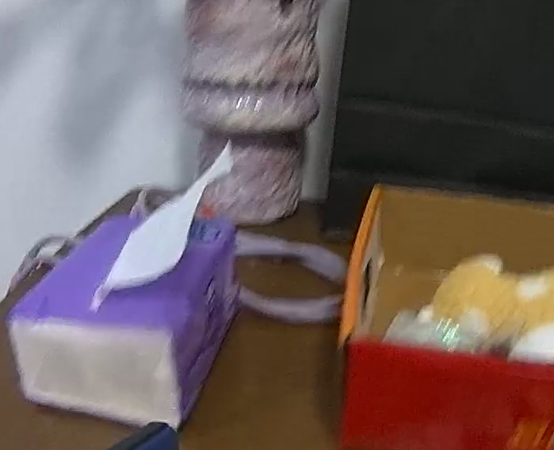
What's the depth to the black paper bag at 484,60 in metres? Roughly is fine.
0.48 m
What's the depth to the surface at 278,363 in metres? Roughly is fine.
0.36 m
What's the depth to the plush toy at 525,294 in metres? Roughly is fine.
0.32 m
